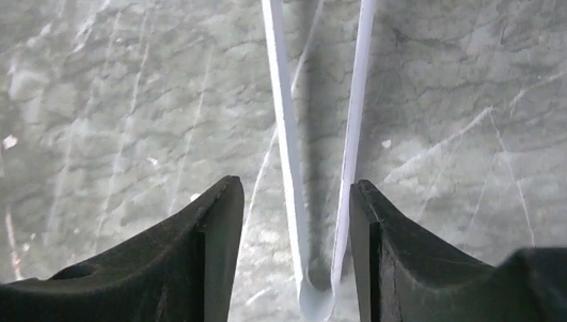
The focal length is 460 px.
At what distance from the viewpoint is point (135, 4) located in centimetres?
22.3

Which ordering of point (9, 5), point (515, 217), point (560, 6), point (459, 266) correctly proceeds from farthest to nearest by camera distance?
point (9, 5) → point (515, 217) → point (560, 6) → point (459, 266)

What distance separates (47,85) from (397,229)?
215 mm

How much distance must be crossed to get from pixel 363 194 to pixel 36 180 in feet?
0.672

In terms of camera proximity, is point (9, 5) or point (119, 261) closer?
point (119, 261)

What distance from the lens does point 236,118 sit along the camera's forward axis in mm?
222

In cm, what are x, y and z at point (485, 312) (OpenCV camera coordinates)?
(1.8, 1.4, 4.2)

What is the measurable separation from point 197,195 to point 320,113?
7.6cm

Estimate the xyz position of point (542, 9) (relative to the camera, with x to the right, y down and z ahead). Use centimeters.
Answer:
(10.5, -6.1, 17.6)

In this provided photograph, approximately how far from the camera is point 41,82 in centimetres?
24.7

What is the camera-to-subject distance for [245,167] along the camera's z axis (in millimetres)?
226

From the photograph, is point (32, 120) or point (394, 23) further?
point (32, 120)

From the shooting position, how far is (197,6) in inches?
8.46

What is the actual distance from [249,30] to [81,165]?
117 mm

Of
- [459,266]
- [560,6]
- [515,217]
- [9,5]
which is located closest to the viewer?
[459,266]

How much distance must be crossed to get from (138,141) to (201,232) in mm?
149

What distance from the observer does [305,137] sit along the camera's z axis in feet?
0.704

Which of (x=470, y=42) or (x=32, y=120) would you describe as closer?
(x=470, y=42)

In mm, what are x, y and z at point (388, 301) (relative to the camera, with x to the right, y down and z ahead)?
(17, 22, 75)

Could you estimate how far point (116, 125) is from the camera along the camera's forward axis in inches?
9.45

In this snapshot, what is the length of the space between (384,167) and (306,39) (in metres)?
0.067

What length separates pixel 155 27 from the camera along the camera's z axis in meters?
0.223

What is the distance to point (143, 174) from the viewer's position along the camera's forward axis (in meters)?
0.242
